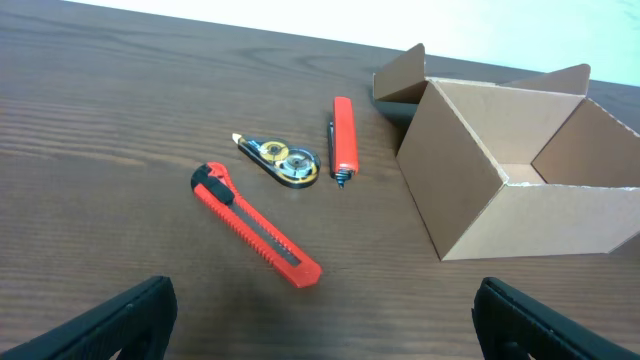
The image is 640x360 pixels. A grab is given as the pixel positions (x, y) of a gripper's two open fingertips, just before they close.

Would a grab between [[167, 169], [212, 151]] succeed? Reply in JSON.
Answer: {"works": false, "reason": "misses"}

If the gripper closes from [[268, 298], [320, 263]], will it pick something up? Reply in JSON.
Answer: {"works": false, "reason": "off_balance"}

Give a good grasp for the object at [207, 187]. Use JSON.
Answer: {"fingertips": [[221, 240], [270, 212]]}

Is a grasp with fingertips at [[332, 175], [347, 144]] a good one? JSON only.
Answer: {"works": false, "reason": "too_narrow"}

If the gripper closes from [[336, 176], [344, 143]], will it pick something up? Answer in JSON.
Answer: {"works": false, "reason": "too_narrow"}

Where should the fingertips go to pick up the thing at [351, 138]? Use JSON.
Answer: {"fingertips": [[319, 145], [358, 149]]}

